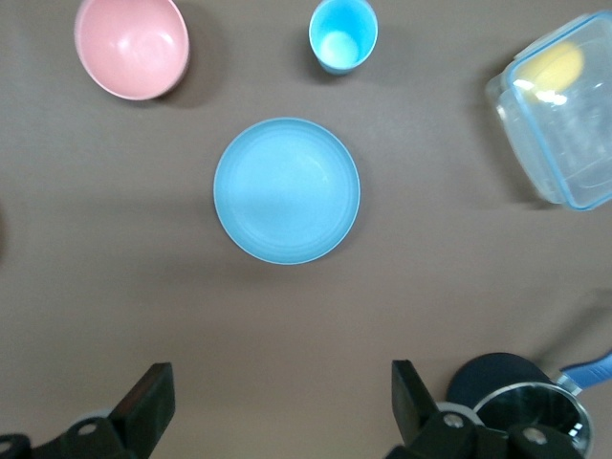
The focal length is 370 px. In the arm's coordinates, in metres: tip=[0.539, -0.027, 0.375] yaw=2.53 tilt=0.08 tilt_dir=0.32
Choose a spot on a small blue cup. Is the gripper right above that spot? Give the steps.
Small blue cup: pixel (342, 31)
Going straight down, the gripper lands at: (310, 226)
Offset right in the picture ≈ 0.046 m
Offset up in the picture ≈ 0.257 m
Picture right, in the arm's axes = (cos(yaw), sin(yaw)) = (cos(2.53), sin(2.53)) = (-0.819, 0.574)
Picture up, in the arm's axes = (-sin(yaw), cos(yaw)) = (-0.574, -0.819)
Move = offset right * picture right + offset up * picture up = 0.046 * (-0.819, 0.574) + 0.257 * (-0.574, -0.819) = (-0.185, -0.184) m
New position = tip + move = (0.539, -0.027) + (-0.185, -0.184) = (0.354, -0.211) m
Length of the move = sqrt((-0.185)^2 + (-0.184)^2) = 0.261 m
Lined up (within 0.02 m)? 0.261 >= 0.02, so no
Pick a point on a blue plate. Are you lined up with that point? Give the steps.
Blue plate: pixel (285, 177)
Going straight down, the gripper lands at: (310, 226)
Offset right in the picture ≈ -0.034 m
Offset up in the picture ≈ 0.070 m
Picture right, in the arm's axes = (cos(yaw), sin(yaw)) = (cos(2.53), sin(2.53)) = (-0.819, 0.574)
Picture up, in the arm's axes = (-sin(yaw), cos(yaw)) = (-0.574, -0.819)
Move = offset right * picture right + offset up * picture up = -0.034 * (-0.819, 0.574) + 0.070 * (-0.574, -0.819) = (-0.012, -0.077) m
New position = tip + move = (0.539, -0.027) + (-0.012, -0.077) = (0.527, -0.104) m
Length of the move = sqrt((-0.012)^2 + (-0.077)^2) = 0.078 m
Lined up (within 0.02 m)? 0.078 >= 0.02, so no
